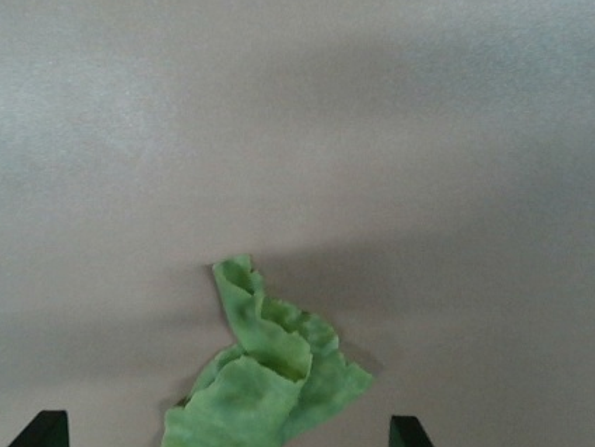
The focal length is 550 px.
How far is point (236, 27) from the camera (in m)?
0.225
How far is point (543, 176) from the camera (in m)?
0.244
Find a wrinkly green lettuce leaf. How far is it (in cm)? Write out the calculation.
Position in the image: (257, 412)
Edge pixels: (160, 445), (307, 312)
Span in pixels = √((307 - 160)² + (445 - 312)²) = 198 px
Real span ≈ 9.7 cm
Distance from the camera = focal length · real span / span in pixels = 550 · 9.7 / 198 = 26.9 cm
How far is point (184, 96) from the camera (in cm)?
23.1
